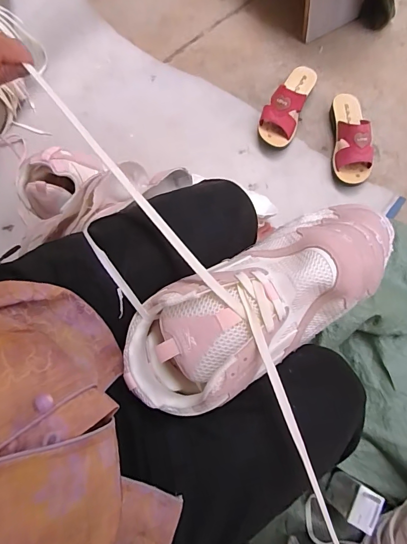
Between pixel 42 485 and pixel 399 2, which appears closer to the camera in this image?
pixel 42 485

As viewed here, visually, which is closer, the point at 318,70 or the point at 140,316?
the point at 140,316

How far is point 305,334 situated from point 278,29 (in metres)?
0.917

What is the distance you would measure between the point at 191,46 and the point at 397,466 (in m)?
1.048

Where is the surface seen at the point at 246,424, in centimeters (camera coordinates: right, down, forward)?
(3.9, 14.0, 34.3)

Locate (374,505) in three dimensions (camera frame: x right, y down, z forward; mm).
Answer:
(249, 338, 541)

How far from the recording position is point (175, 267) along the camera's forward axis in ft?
1.215

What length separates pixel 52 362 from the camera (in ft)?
0.807

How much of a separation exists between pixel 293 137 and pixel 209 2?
47.8 centimetres

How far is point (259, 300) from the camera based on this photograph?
0.332 metres

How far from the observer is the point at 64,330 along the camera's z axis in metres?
0.333

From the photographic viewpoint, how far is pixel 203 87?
0.936m

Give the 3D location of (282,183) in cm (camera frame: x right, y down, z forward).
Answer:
(18.0, -20.1, 84.7)

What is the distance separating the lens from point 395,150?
0.864 metres

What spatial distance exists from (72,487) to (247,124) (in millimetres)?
837

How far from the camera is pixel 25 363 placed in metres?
0.231

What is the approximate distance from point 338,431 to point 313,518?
1.310 ft

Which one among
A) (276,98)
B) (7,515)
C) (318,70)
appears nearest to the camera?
(7,515)

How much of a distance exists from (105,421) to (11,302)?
0.483ft

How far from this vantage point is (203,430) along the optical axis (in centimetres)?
34.5

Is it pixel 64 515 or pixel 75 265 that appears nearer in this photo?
pixel 64 515

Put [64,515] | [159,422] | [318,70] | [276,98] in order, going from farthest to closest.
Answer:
[318,70] → [276,98] → [159,422] → [64,515]

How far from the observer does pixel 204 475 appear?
33.0cm
